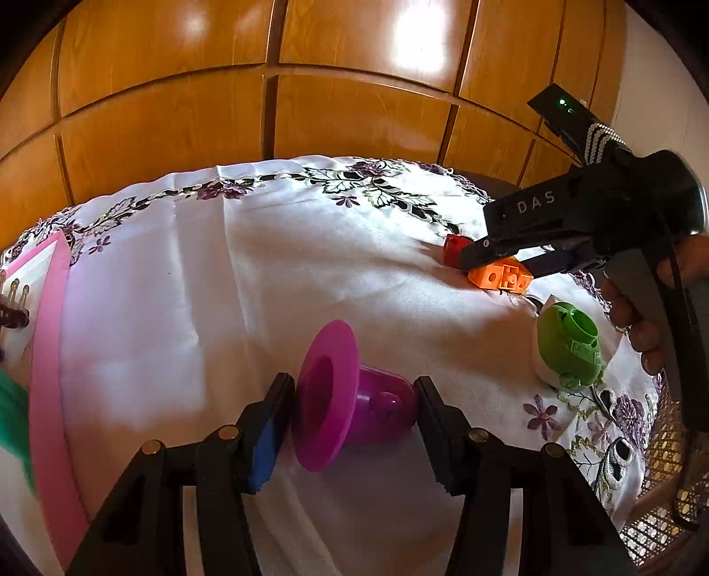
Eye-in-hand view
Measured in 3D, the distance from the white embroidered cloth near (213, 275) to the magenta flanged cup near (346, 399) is 13 cm.
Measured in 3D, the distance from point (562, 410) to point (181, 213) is 35 cm.
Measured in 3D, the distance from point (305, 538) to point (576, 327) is 18 cm.
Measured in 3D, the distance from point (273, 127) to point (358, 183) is 20 cm.
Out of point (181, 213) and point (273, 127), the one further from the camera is point (273, 127).
